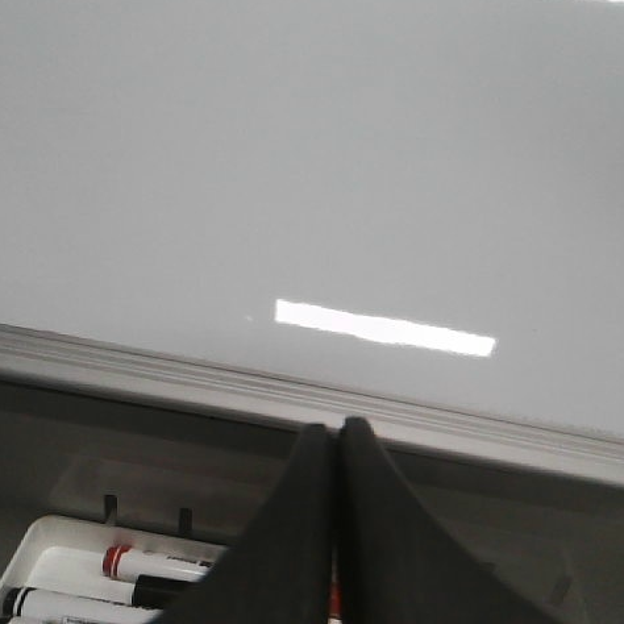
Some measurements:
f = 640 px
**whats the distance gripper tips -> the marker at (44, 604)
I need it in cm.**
about 27.3 centimeters

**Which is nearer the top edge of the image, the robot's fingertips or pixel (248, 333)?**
pixel (248, 333)

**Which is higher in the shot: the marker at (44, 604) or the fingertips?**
the fingertips

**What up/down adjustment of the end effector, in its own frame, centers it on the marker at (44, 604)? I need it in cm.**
down by 18.2 centimeters

